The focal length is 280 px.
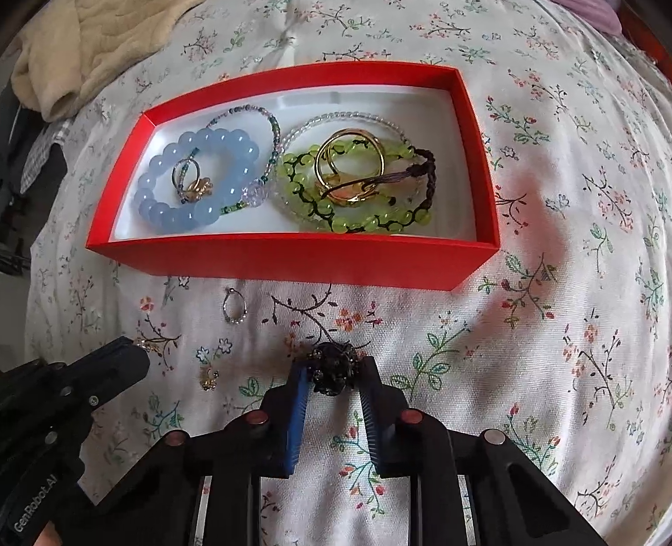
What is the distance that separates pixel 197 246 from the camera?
99 mm

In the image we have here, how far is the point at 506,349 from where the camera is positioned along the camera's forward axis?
114 mm

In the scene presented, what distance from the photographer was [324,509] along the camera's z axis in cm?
10.2

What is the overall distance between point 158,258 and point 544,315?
20.1 cm

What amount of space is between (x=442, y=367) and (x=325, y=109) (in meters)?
0.14

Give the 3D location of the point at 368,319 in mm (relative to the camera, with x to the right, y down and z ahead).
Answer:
(16, 23, 134)

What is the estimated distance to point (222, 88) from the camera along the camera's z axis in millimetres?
121

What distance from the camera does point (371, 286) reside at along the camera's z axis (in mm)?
137

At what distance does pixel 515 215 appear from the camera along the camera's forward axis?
13.5 centimetres

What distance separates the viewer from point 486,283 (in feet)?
0.42

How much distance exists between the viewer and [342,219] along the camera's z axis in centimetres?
10.0

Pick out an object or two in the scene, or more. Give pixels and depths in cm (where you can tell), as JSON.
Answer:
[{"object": "bed", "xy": [556, 204], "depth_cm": 12.7}, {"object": "polished gold bangle", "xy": [349, 166]}, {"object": "small gold ring", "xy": [193, 184]}, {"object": "slim silver ring", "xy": [234, 309]}, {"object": "cream fleece blanket", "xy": [88, 39]}, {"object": "shallow red cardboard box", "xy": [288, 259], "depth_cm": 10.9}]

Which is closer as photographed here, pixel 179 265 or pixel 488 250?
pixel 488 250

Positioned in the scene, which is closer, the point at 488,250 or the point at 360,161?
the point at 488,250

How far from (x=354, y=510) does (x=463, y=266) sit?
0.13 metres

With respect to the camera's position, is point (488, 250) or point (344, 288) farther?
point (344, 288)

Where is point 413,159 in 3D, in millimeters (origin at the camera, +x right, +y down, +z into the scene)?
(32, -48, 105)

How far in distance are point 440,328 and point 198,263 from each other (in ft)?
0.41
